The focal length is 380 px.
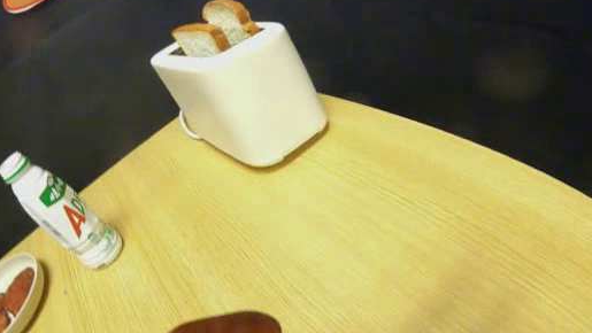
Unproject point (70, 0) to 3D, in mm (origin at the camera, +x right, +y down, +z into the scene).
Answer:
(-374, -378, 532)

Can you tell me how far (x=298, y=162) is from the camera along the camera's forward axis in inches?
17.38

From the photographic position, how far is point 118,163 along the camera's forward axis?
25.34 inches

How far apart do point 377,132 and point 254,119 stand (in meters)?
0.15

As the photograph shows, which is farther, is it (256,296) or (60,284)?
(60,284)

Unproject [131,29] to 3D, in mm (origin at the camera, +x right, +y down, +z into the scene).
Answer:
(-291, -319, 626)

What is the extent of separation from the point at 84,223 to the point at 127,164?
0.28 m

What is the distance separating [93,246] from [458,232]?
39.6cm

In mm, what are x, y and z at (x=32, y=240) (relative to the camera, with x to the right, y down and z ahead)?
(-479, 148, 537)

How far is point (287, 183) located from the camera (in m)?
0.42

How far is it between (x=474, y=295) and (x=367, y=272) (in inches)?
3.73

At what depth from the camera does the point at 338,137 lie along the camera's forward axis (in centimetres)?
45.2

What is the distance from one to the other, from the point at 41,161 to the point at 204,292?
0.52 metres

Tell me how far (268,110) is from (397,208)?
0.560 ft

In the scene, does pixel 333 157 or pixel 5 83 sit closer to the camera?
pixel 333 157

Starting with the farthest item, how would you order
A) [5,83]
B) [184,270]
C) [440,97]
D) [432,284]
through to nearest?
[440,97] → [5,83] → [184,270] → [432,284]

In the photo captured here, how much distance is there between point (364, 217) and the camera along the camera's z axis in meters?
0.34

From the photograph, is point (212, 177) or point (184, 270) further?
point (212, 177)

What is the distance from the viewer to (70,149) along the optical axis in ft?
2.06

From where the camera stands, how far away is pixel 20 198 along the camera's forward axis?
1.061 ft

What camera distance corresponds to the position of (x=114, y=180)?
1.945 ft

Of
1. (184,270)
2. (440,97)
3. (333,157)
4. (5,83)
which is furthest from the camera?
(440,97)

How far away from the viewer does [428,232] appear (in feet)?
0.99
